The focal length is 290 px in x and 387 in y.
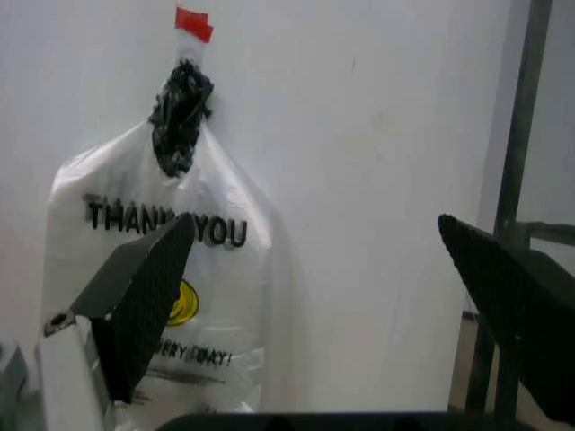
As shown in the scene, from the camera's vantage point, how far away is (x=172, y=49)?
460mm

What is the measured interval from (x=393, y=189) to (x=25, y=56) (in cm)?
60.6

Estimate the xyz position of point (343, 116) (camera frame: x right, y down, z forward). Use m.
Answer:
(0.095, -0.124, 0.474)

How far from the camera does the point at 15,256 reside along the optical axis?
0.457 meters

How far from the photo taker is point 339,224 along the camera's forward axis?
0.478 m

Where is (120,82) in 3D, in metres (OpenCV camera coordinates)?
(-0.261, -0.161, 0.458)

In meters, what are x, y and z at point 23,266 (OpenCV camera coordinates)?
(-0.416, 0.058, 0.458)

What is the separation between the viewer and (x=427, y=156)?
18.98 inches

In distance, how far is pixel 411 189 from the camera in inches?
18.99

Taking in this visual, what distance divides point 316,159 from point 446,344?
1.064 ft

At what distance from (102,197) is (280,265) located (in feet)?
0.923

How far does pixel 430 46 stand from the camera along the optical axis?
47.6 centimetres

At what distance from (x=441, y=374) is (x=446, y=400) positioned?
3.7 centimetres

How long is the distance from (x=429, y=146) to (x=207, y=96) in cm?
36.3

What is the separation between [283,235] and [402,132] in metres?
0.235

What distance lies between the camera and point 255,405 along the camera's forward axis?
0.424 m

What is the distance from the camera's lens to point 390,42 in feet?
1.552

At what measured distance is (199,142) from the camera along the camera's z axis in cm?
44.0
